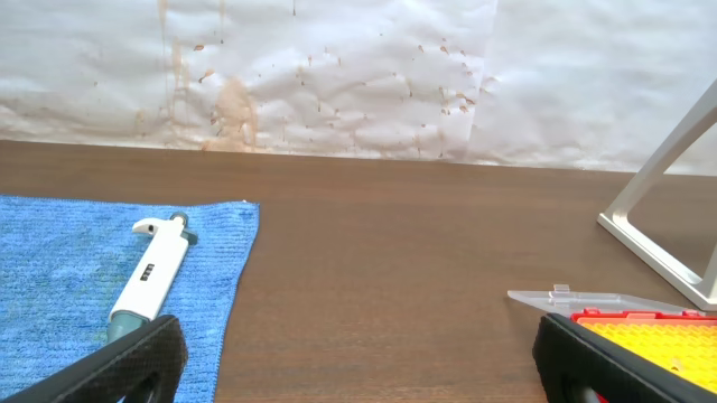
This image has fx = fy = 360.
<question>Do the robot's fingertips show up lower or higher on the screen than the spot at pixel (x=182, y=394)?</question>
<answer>Higher</answer>
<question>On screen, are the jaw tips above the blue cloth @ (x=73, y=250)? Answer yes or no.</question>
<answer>No</answer>
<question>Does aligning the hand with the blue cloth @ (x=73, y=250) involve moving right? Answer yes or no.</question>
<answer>No</answer>
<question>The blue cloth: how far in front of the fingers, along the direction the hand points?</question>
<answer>21.0 cm</answer>
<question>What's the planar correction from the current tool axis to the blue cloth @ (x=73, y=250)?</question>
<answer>29.1 cm left / 12.8 cm down</answer>
